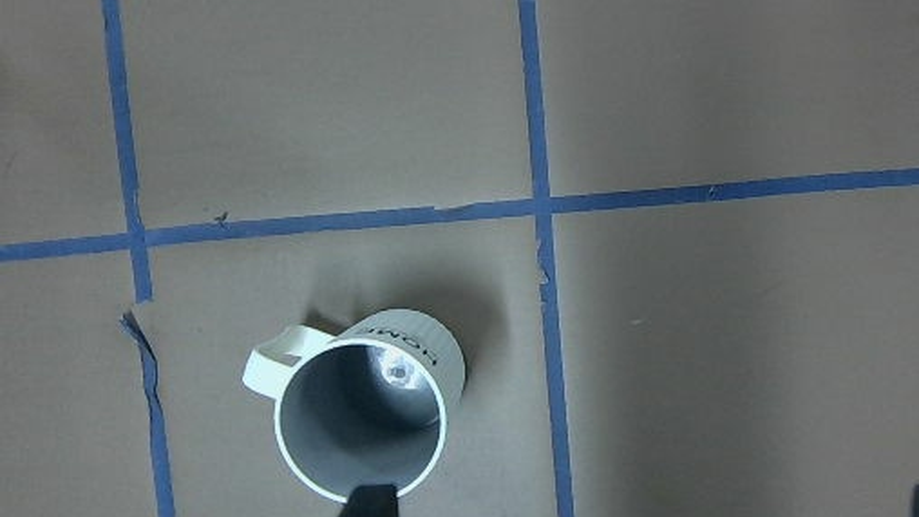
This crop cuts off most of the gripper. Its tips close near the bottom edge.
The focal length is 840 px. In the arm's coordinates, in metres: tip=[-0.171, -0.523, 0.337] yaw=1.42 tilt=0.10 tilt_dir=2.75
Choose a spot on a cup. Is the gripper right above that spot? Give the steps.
Cup: pixel (360, 404)
Spot straight below the gripper: (596, 293)
Offset right in the picture: about -0.141 m
Offset up in the picture: about -0.062 m
Picture right, in the arm's axes = (cos(yaw), sin(yaw)) = (cos(1.42), sin(1.42)) = (0.150, 0.989)
Picture up, in the arm's axes = (-sin(yaw), cos(yaw)) = (-0.989, 0.150)
Move = offset right * picture right + offset up * picture up = -0.141 * (0.150, 0.989) + (-0.062) * (-0.989, 0.150) = (0.040, -0.149) m
Goal = tip + move = (-0.171, -0.523) + (0.040, -0.149) = (-0.131, -0.672) m
Distance to move = sqrt(0.040^2 + (-0.149)^2) = 0.154 m
Lined up (within 0.02 m)? 0.154 >= 0.02, so no
